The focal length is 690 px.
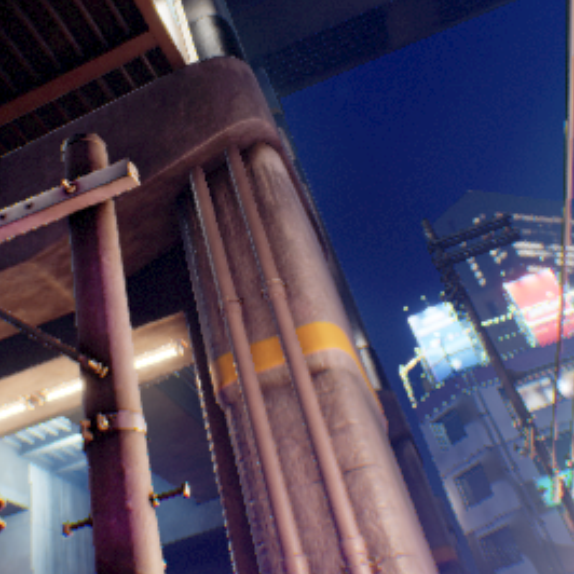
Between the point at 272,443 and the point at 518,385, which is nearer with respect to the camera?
the point at 272,443

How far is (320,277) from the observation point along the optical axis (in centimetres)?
840

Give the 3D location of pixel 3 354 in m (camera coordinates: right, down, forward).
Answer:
(-4.12, 0.94, 9.82)

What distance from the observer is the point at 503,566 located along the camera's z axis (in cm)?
3828

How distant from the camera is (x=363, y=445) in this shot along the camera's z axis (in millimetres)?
7287

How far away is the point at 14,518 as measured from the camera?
18418mm

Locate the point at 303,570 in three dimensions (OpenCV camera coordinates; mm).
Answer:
(76, 2389, 6571)

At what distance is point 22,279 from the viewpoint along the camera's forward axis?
29.2ft

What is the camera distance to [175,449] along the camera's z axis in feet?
57.7

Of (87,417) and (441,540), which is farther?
(441,540)

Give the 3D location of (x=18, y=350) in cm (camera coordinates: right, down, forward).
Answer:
(-389, 87, 978)

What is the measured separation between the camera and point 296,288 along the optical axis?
8.04m

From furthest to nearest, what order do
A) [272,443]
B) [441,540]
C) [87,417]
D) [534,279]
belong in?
[534,279], [441,540], [272,443], [87,417]

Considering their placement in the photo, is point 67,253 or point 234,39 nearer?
point 67,253

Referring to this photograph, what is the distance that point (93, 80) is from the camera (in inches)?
379

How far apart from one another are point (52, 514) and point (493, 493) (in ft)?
82.5

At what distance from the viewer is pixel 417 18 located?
31.0 meters

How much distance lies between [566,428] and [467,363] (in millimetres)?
6019

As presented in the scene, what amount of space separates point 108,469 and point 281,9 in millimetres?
27180

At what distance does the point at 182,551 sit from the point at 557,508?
22.1m

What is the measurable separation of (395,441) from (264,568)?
47.7ft

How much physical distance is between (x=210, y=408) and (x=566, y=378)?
114 feet

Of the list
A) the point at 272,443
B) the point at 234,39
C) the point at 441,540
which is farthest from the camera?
the point at 441,540
